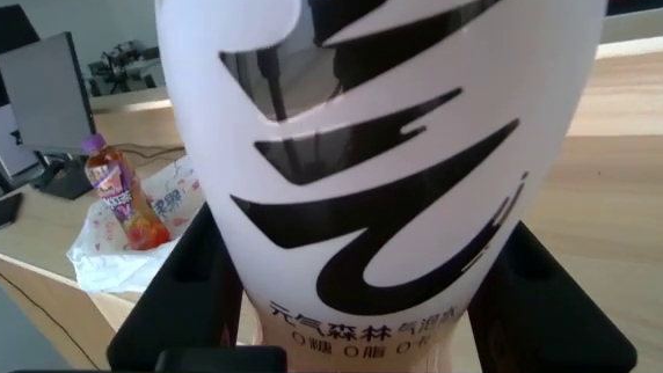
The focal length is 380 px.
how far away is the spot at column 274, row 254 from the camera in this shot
0.073 m.
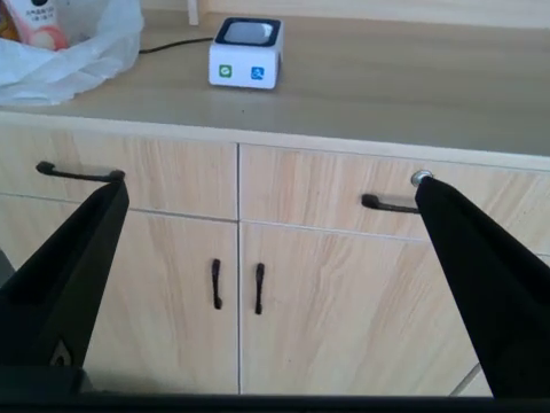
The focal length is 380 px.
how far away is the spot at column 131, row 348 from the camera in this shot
0.670 m.
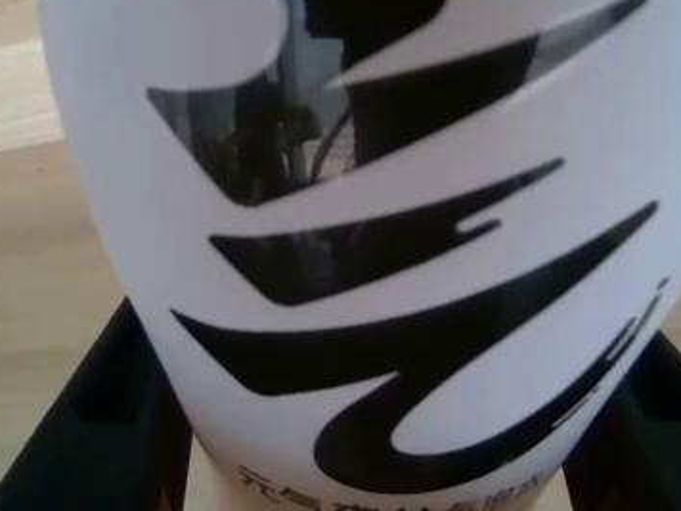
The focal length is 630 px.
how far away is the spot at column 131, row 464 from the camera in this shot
0.075 m.
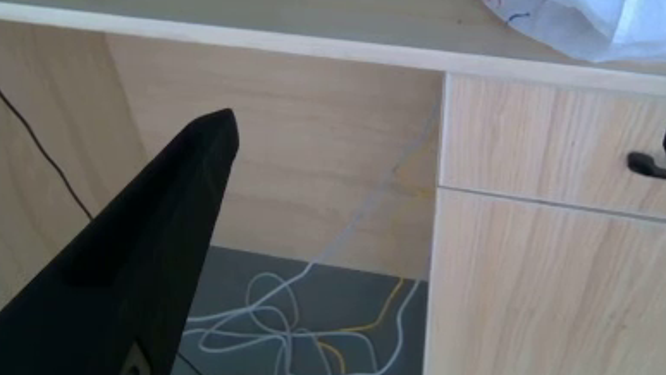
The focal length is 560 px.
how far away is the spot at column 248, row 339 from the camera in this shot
1.212 m.
